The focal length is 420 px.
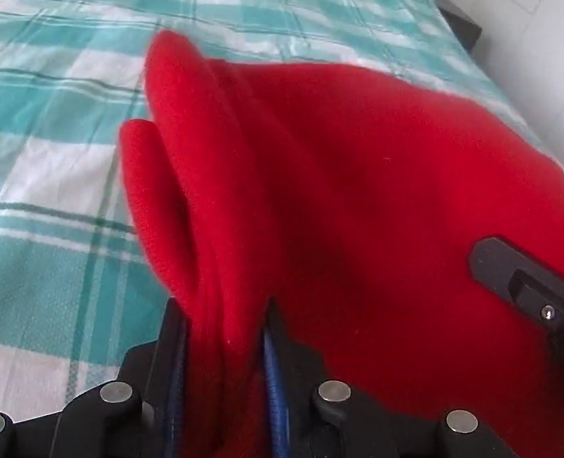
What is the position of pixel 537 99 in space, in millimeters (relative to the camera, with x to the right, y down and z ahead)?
(1024, -479, 1377)

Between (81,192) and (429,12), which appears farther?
(429,12)

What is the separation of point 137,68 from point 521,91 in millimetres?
1602

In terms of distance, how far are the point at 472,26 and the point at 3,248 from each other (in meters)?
1.703

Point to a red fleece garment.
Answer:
(362, 214)

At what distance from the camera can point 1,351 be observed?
0.195 meters

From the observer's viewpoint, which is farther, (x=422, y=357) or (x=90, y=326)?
(x=90, y=326)

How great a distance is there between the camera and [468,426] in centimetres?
6.9

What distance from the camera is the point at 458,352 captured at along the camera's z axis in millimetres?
147

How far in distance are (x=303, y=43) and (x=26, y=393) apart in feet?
1.869

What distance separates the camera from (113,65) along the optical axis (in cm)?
39.1

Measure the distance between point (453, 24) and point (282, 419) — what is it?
5.503ft

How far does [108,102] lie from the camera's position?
0.347m

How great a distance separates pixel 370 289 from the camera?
151mm

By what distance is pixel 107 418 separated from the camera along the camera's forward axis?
0.217 feet

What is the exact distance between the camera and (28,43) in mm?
374

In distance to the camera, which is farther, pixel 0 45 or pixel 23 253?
pixel 0 45

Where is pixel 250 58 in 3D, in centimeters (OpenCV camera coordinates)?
(-3.7, -21.8, 50.9)
